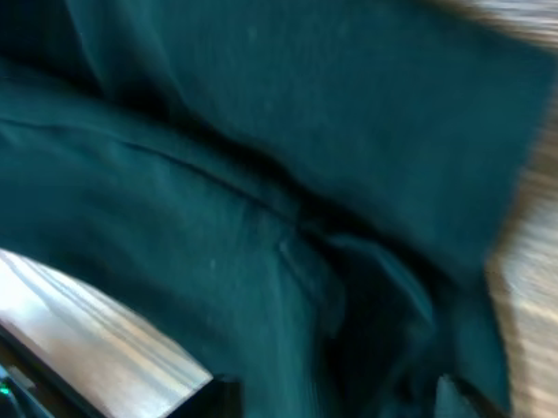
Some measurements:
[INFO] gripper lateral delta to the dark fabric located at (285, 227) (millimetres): 18 left
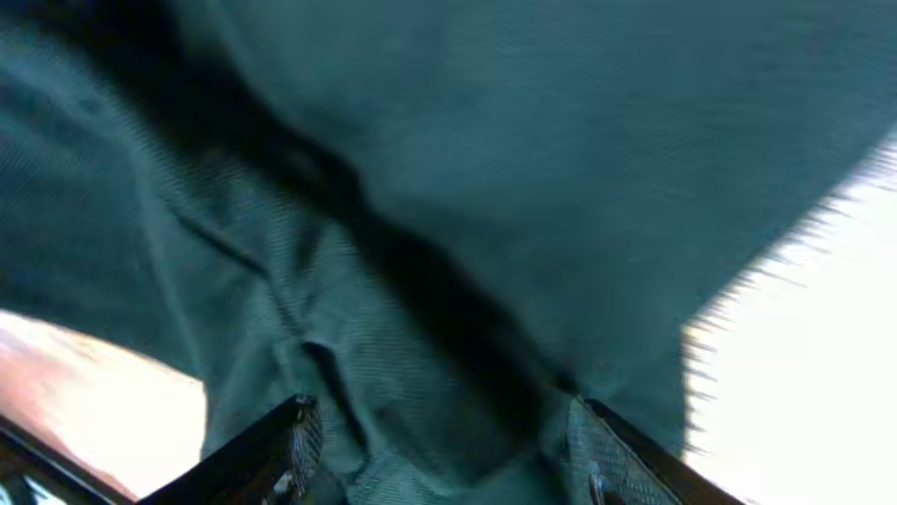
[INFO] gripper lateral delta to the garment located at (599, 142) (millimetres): 30 right
